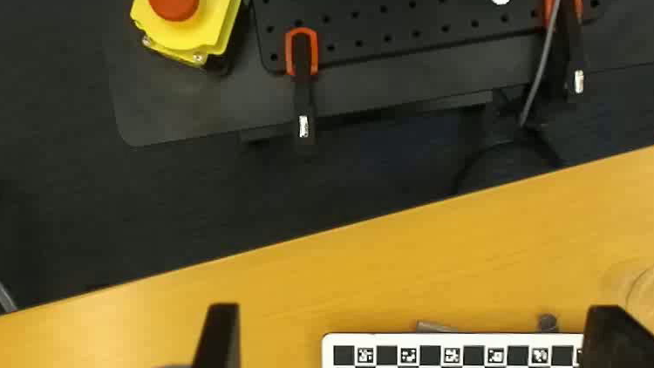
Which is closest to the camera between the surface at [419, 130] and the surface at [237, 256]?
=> the surface at [237, 256]
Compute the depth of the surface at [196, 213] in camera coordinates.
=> 166 centimeters
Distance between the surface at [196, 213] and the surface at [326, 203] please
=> 34 centimeters
